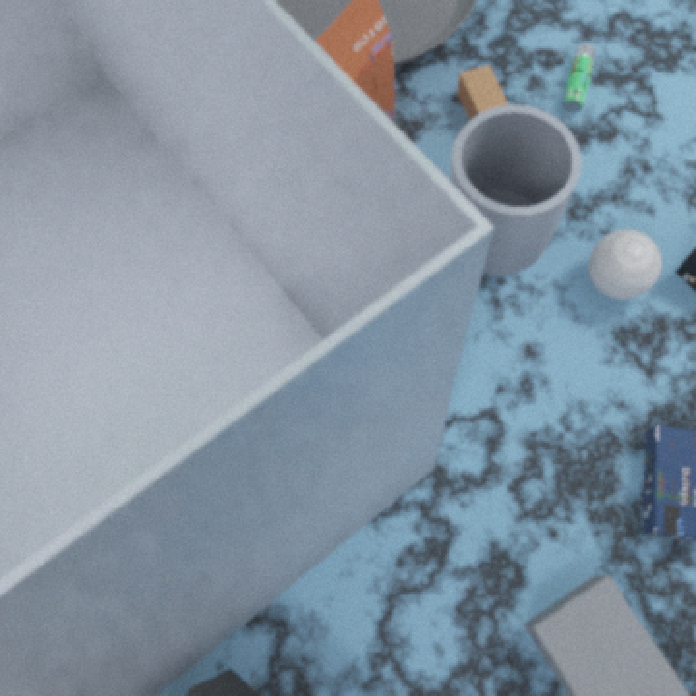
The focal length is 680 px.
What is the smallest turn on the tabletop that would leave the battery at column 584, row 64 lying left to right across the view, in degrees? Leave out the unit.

73

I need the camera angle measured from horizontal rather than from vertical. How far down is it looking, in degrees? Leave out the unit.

70

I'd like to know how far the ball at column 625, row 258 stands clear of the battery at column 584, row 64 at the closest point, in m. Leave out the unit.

0.11

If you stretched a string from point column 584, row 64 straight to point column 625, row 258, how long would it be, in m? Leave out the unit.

0.17

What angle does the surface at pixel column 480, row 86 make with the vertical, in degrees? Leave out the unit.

89

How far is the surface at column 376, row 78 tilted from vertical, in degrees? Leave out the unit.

0

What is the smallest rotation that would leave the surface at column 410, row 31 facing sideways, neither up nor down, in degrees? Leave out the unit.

90

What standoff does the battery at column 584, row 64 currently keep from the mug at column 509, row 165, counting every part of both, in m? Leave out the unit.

0.07

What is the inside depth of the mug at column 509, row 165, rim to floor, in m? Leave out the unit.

0.08

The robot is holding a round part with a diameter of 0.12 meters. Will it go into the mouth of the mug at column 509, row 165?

No

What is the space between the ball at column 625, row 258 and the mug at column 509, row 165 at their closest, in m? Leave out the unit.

0.03

